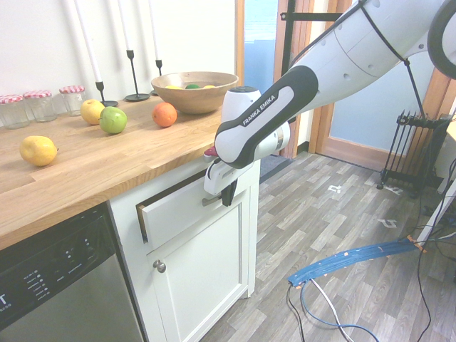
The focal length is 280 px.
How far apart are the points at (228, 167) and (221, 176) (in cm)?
3.1
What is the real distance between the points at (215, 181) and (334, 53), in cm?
38.1
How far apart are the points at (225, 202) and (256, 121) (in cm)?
37.4
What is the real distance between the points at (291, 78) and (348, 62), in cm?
8.4
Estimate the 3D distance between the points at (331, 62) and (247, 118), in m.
0.164
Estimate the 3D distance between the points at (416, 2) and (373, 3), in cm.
5.0
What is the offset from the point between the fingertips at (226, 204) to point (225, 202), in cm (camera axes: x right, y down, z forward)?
-0.4, -0.6, -1.3
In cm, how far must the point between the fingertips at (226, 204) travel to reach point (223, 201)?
1.5
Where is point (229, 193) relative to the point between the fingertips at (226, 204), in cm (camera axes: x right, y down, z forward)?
0.8, -3.5, -4.1
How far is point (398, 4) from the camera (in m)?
0.353
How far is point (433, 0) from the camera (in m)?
0.341
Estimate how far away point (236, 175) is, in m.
0.762
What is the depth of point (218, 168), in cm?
67.4
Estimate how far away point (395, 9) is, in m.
0.356
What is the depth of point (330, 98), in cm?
44.7
